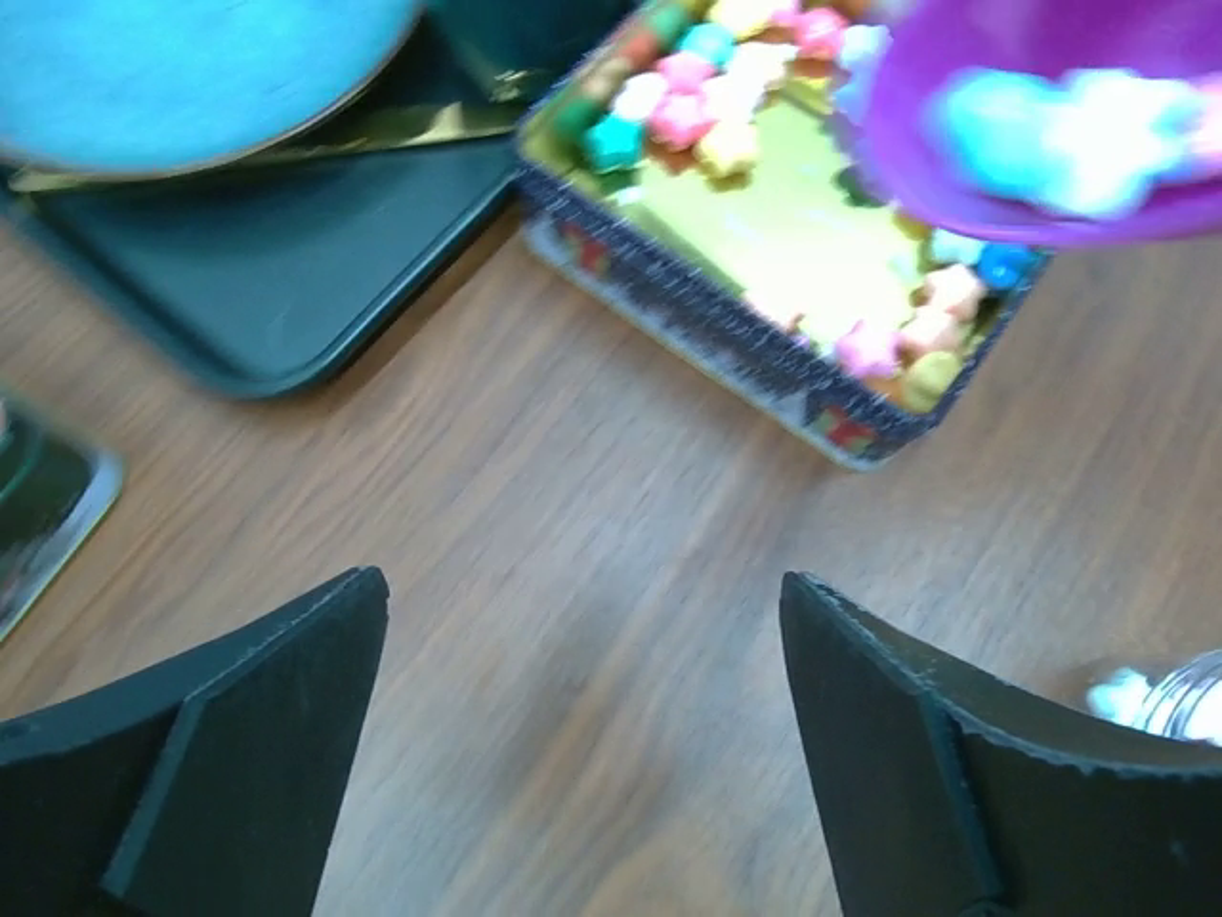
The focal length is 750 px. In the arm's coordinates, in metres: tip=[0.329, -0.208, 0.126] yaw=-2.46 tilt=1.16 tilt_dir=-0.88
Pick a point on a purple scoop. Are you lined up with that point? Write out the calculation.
Purple scoop: at (1028, 37)
Going straight down, the gripper lands at: (599, 639)
Offset right in the picture: about 0.093 m
Offset up in the picture: about 0.111 m
Picture right, in the arm's axes = (cos(yaw), sin(yaw)) = (cos(-2.46), sin(-2.46)) = (-0.777, -0.630)
Picture up, in the arm's axes = (-sin(yaw), cos(yaw)) = (0.630, -0.777)
Move = offset right * picture right + offset up * picture up = 0.093 * (-0.777, -0.630) + 0.111 * (0.630, -0.777) = (-0.002, -0.145) m
New position = tip + move = (0.329, -0.208) + (-0.002, -0.145) = (0.327, -0.353) m
Length of the move = sqrt((-0.002)^2 + (-0.145)^2) = 0.145 m
Lined up (within 0.02 m)? 0.145 >= 0.02, so no
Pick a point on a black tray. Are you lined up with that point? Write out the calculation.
Black tray: at (260, 276)
Going straight down, the gripper lands at: (599, 639)
Offset right in the picture: about -0.135 m
Offset up in the picture: about 0.138 m
Picture right, in the arm's axes = (cos(yaw), sin(yaw)) = (cos(-2.46), sin(-2.46)) = (-0.777, -0.630)
Picture up, in the arm's axes = (-sin(yaw), cos(yaw)) = (0.630, -0.777)
Move = offset right * picture right + offset up * picture up = -0.135 * (-0.777, -0.630) + 0.138 * (0.630, -0.777) = (0.192, -0.022) m
New position = tip + move = (0.329, -0.208) + (0.192, -0.022) = (0.521, -0.230) m
Length of the move = sqrt(0.192^2 + (-0.022)^2) = 0.193 m
Lined up (within 0.02 m)? 0.193 >= 0.02, so no
